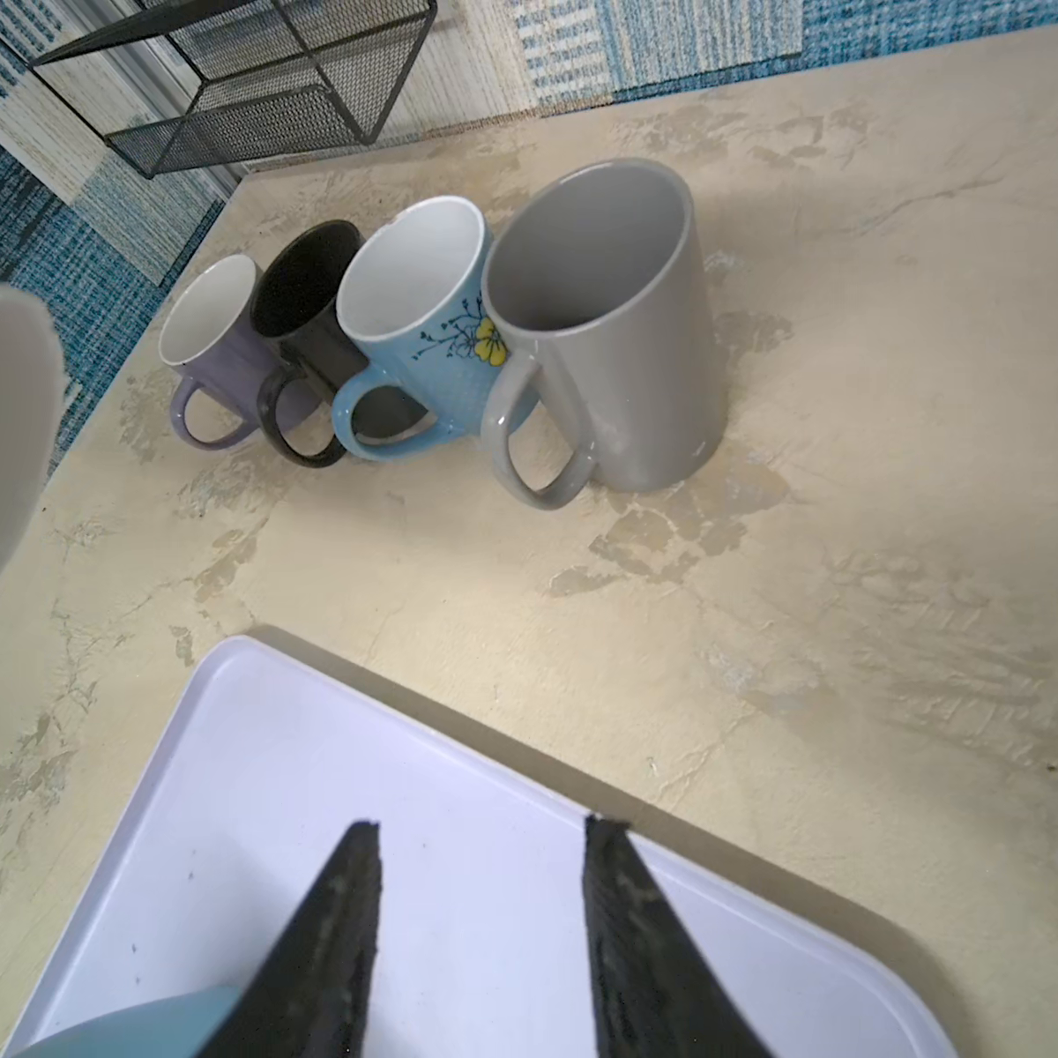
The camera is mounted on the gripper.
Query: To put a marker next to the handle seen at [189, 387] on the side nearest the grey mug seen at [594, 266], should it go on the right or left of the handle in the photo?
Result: right
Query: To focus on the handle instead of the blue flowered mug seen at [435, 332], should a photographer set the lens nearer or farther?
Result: farther
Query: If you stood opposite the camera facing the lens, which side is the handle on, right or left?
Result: right
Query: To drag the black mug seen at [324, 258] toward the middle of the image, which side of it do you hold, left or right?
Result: right
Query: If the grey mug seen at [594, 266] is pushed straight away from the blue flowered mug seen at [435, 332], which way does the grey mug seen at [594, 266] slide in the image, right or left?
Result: right
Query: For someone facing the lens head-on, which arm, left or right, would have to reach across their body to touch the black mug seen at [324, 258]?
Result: left
